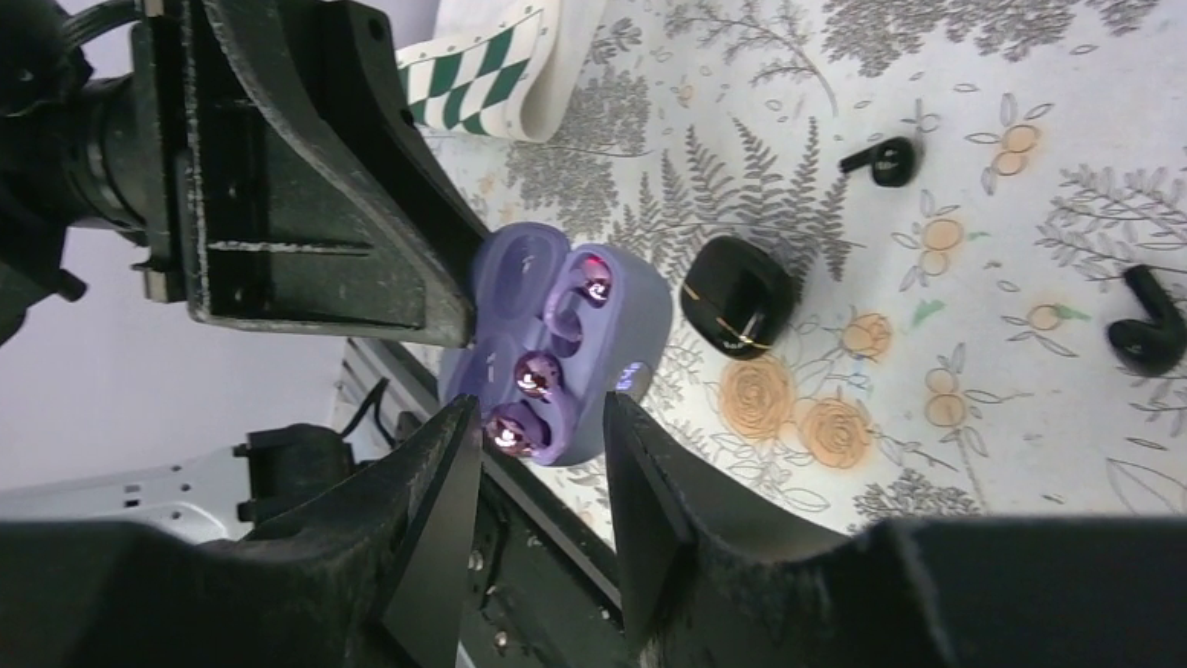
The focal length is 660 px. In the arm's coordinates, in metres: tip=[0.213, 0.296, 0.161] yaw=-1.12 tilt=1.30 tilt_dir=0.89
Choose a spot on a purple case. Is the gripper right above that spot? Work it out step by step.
Purple case: pixel (556, 344)
Where the gripper would land: (911, 423)
Gap right in the picture ≈ -0.018 m
Gap up in the picture ≈ 0.019 m
Picture right, in the arm's axes = (cos(yaw), sin(yaw)) = (cos(-1.12), sin(-1.12)) = (0.436, -0.900)
Picture up, in the arm's axes = (-sin(yaw), cos(yaw)) = (0.900, 0.436)
Move = gap right × picture right + gap up × picture up = -0.018 × (0.436, -0.900) + 0.019 × (0.900, 0.436) = (0.009, 0.024) m
Target = tip + move = (0.213, 0.296) + (0.009, 0.024) = (0.222, 0.320) m
Distance to move = √(0.009² + 0.024²) = 0.026 m
Lined up (within 0.02 m)? 0.026 ≥ 0.02, so no
